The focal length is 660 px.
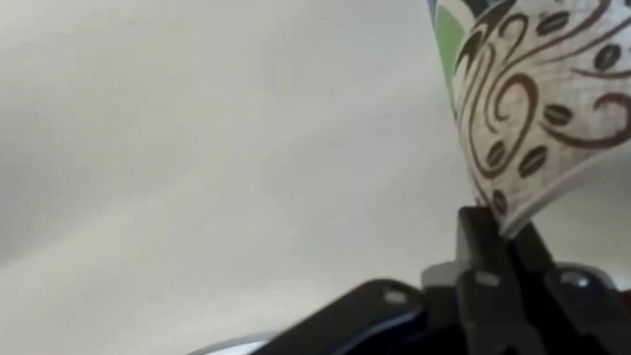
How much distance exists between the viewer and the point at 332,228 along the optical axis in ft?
1.205

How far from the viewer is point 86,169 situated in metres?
0.304

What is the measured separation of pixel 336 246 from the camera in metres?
0.379

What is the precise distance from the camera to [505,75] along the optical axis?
14.8cm

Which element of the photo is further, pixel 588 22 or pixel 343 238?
pixel 343 238

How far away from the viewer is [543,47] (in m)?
0.143

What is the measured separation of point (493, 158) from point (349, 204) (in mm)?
215

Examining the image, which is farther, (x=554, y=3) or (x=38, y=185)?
(x=38, y=185)

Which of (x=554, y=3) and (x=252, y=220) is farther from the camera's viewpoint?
(x=252, y=220)

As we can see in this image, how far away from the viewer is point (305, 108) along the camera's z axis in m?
0.307

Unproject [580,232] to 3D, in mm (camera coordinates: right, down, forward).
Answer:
(74, 16, 180)

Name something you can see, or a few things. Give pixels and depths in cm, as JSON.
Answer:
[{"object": "counter", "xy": [147, 189], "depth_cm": 32.0}]

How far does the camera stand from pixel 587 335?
0.100 m

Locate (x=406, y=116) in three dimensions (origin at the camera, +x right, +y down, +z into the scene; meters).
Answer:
(0.045, -0.031, 0.324)

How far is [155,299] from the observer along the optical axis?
1.230 feet

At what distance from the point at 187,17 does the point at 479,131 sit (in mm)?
152

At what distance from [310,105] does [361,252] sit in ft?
0.383

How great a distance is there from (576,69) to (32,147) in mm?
234
